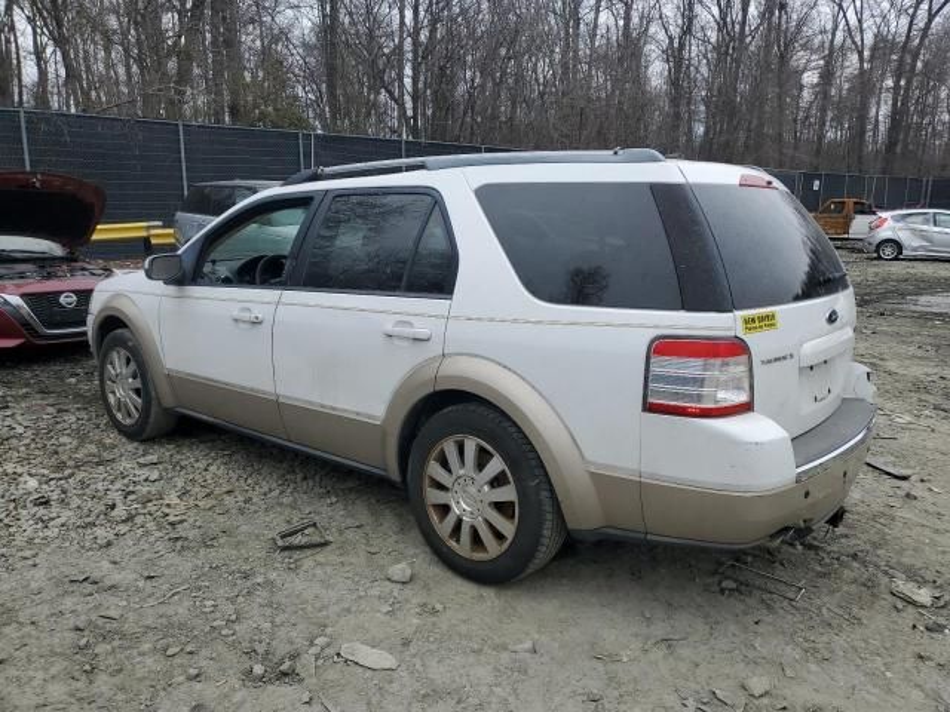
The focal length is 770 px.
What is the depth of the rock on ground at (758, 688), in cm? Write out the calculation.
Endpoints: (741, 685), (771, 685)
Real span ≈ 10.2 cm
Span in pixels = 771 - 741 = 30 px
Depth = focal length × real span / span in pixels = 770 × 10.2 / 30 = 261.8 cm
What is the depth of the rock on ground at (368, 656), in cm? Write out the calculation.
Endpoints: (340, 647), (398, 666)
Real span ≈ 21.9 cm
Span in pixels = √((398 - 340)² + (666 - 647)²) = 61 px
Depth = focal length × real span / span in pixels = 770 × 21.9 / 61 = 276.4 cm
